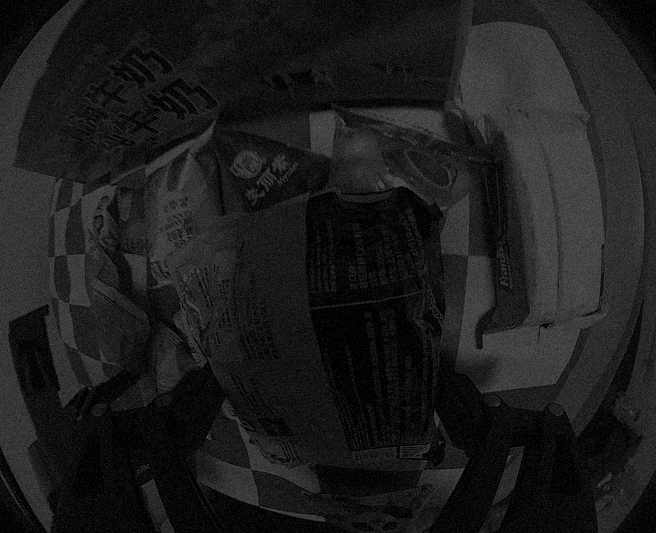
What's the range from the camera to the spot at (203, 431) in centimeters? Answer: about 6.9 cm
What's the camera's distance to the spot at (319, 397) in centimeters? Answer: about 7.6 cm
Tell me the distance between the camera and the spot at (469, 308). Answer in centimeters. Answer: about 12.2 cm
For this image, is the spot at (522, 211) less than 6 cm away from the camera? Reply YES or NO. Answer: NO
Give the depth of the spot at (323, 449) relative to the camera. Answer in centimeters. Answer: about 8.8 cm
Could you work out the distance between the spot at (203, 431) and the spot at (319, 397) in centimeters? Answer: about 4.4 cm
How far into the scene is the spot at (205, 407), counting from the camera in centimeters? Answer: about 7.5 cm
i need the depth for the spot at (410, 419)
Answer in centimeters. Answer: about 7.7 cm
